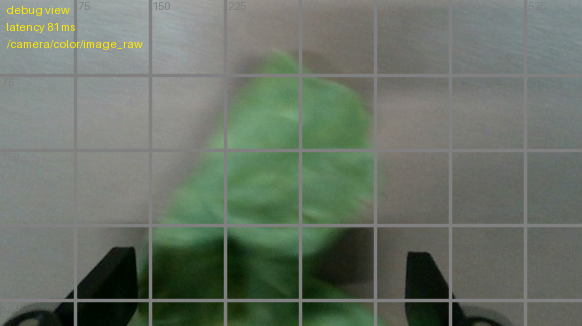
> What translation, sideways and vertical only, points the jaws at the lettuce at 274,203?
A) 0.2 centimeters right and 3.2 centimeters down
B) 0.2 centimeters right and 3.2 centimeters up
B) 0.2 centimeters right and 3.2 centimeters up
